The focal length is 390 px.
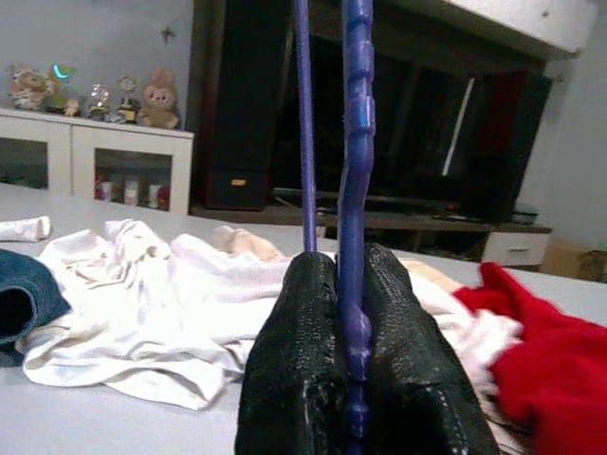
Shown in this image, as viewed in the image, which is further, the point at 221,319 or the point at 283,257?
the point at 283,257

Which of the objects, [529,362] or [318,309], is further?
[529,362]

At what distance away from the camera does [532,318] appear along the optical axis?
481 mm

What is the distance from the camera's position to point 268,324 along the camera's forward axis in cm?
6.8

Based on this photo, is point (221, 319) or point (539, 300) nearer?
point (221, 319)

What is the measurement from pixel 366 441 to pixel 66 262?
1.849ft

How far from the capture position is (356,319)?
6.9cm

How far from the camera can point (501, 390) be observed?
31.2cm

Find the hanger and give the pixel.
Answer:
[352,238]

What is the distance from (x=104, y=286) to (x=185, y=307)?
6.90 inches

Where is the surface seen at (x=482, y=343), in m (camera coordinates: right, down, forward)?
(0.159, 0.106, 0.338)

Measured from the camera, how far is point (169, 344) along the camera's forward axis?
322mm

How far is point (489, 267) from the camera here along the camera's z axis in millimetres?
656

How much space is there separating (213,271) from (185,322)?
0.539 ft

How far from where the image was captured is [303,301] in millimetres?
68

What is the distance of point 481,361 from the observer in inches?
12.90

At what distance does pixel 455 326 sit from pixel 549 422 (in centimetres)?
9.8

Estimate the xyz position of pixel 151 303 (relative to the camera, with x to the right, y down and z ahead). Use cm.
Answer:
(-17.3, 9.1, 44.1)
